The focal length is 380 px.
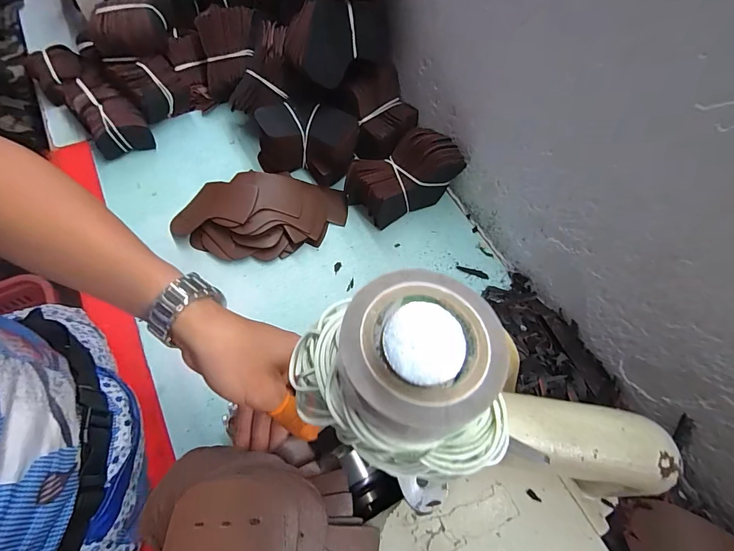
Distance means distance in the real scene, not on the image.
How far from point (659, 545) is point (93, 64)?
0.997 meters

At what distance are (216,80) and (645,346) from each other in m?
0.718

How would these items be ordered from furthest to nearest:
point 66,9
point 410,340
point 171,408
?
1. point 66,9
2. point 171,408
3. point 410,340

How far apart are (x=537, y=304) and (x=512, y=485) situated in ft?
0.921

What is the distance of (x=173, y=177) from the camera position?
607 millimetres

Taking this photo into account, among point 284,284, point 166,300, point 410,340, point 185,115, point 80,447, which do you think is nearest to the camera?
point 410,340

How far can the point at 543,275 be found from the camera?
19.89 inches

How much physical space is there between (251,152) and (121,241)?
0.409 m

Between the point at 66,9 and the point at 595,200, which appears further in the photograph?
the point at 66,9

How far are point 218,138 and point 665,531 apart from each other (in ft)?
2.545

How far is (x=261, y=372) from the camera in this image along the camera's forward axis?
0.263m

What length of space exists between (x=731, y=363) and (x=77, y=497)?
21.19 inches

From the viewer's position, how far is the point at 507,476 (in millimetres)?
297

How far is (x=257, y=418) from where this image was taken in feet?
0.976

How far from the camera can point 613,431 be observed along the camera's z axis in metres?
0.209

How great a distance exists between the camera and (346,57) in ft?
1.729

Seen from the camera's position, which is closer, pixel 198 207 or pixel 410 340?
pixel 410 340

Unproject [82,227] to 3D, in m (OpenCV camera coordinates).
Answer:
(-0.196, -0.033, 0.264)

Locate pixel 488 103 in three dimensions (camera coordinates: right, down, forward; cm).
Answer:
(15.7, -22.2, 49.4)

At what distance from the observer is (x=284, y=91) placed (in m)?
0.584

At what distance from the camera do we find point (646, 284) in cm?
37.1

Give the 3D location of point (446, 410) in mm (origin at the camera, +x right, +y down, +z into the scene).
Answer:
(23, 38, 109)

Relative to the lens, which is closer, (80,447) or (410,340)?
(410,340)
